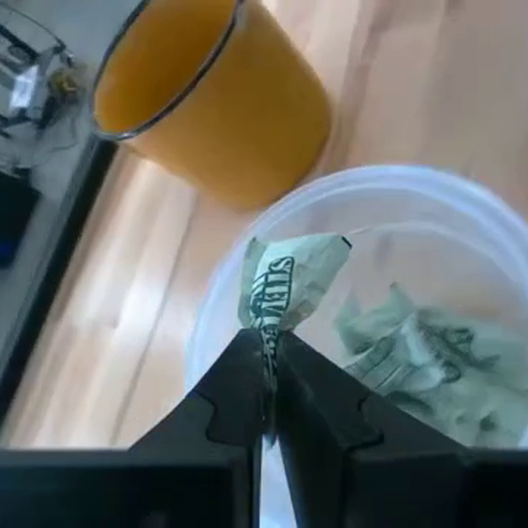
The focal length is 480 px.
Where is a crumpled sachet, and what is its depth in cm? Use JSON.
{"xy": [267, 330], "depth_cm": 10.5}
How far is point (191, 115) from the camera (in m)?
0.215
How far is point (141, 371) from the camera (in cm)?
29.9
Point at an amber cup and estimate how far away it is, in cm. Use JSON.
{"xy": [207, 96], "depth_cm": 21.0}
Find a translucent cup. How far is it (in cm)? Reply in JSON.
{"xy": [514, 307], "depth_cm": 17.8}
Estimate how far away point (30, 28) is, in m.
3.326
